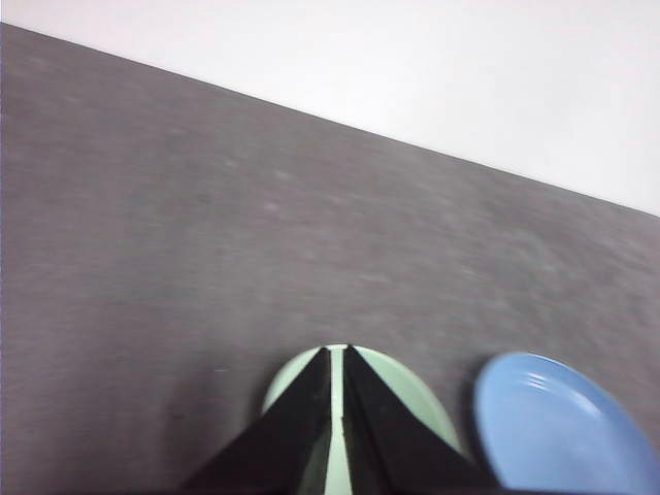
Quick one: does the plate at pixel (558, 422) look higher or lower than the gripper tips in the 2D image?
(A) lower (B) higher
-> (A) lower
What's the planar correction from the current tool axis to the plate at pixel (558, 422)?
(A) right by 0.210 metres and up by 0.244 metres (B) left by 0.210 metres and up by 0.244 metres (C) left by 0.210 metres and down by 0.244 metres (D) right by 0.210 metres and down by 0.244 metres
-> (D) right by 0.210 metres and down by 0.244 metres
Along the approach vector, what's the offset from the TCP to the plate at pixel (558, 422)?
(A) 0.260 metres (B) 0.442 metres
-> (A) 0.260 metres
